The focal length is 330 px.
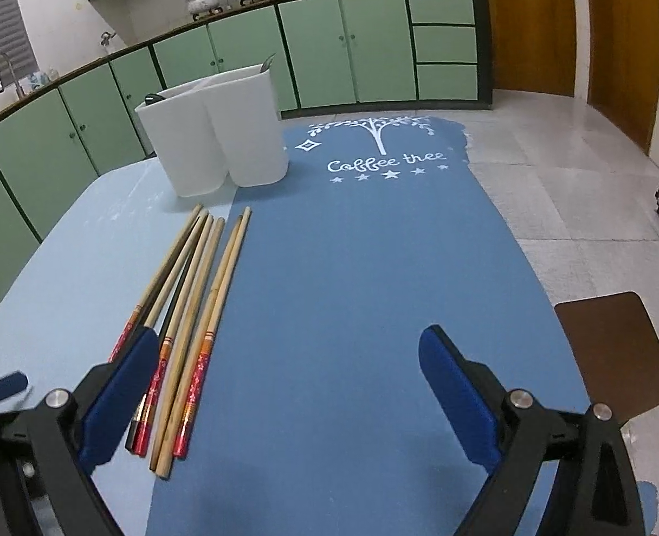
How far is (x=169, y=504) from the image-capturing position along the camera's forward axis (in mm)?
132

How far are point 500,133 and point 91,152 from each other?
2164mm

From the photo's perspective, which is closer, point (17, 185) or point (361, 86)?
point (17, 185)

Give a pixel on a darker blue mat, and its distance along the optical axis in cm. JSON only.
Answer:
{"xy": [358, 297], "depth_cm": 22.7}

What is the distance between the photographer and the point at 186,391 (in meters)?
0.18

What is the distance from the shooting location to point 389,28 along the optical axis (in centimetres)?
145.8

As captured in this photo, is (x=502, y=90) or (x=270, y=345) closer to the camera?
(x=270, y=345)

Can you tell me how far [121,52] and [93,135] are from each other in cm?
62.6

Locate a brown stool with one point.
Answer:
(614,351)

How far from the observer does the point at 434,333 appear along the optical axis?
101mm

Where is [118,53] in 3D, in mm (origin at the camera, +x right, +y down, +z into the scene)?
(-1248, -1285, 1393)

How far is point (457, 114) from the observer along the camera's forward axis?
66.61 inches

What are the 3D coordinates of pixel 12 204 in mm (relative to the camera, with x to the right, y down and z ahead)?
(-1384, -248, 938)

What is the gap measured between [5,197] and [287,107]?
5.595ft

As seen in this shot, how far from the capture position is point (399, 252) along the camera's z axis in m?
0.25

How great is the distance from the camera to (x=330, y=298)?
230mm

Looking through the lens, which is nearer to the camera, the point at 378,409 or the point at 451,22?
the point at 378,409

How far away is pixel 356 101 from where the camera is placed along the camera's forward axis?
182.6 cm

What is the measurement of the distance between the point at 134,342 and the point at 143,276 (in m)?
0.22
